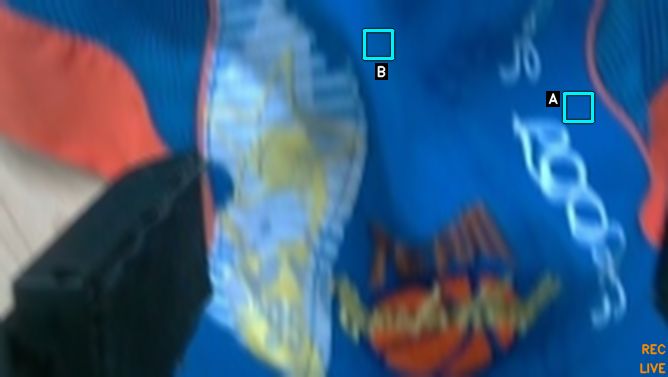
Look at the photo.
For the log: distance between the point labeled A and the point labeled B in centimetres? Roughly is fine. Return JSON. {"result_cm": 6}
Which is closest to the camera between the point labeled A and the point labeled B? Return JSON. {"result": "point labeled B"}
